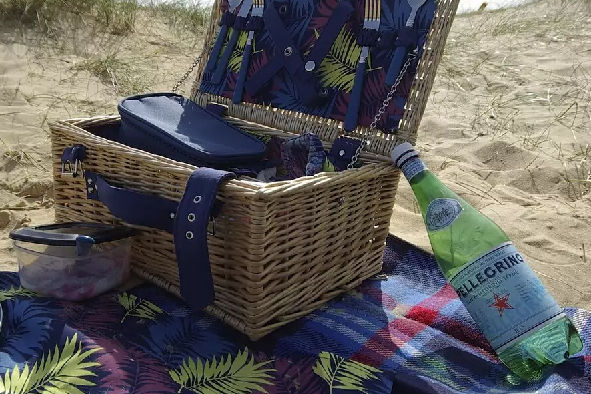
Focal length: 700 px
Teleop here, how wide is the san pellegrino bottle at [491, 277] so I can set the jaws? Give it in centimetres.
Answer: 7.5 cm.
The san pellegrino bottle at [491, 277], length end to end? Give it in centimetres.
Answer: 27.0 cm.
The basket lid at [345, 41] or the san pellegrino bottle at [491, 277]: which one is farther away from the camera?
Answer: The basket lid.
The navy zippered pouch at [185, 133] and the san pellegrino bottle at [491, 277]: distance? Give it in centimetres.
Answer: 40.7 cm.
